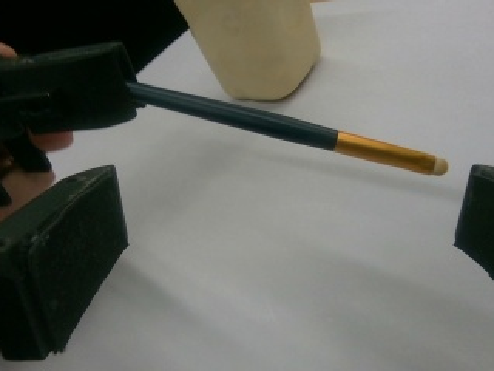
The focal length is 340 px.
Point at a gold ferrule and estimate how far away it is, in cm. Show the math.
Location: (366, 149)
Edges: (337, 141), (435, 166)
Size in pixels = √((435 − 337)² + (166 − 141)²) = 101 px
Physical size ≈ 3.6 cm
Depth = focal length × physical size / size in pixels = 340 × 3.6 / 101 = 12.1 cm
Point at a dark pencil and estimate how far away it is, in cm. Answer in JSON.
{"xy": [280, 127], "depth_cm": 12.0}
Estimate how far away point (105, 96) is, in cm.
11.1
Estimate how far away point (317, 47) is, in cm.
30.6
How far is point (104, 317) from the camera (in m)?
0.22
